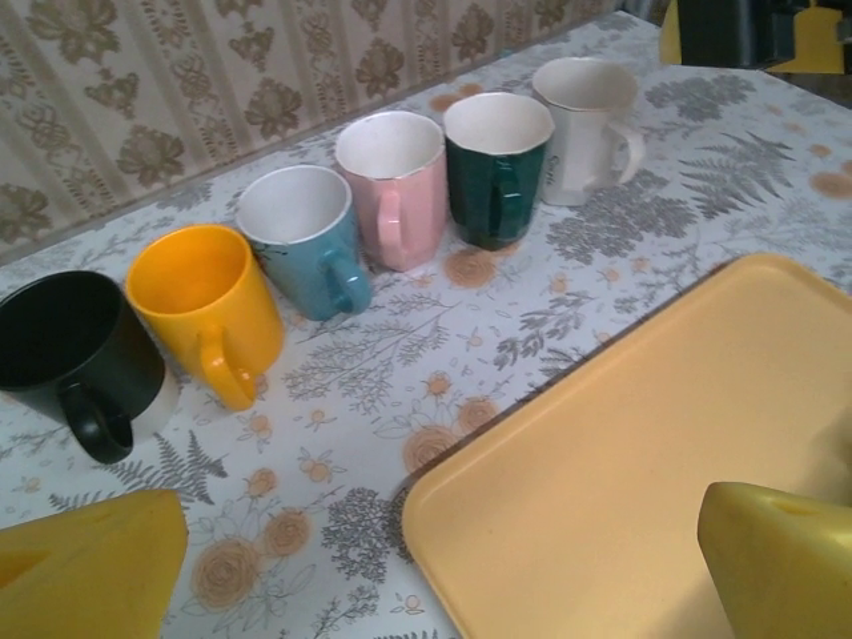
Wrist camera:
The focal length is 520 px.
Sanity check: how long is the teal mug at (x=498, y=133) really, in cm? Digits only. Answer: 12.3
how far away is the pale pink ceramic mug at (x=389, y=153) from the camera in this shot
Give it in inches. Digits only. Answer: 16.2
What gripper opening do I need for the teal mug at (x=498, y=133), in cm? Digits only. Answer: 7.1
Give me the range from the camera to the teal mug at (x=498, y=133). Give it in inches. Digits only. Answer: 16.7
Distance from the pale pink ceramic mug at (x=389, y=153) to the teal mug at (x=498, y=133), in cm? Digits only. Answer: 9.2
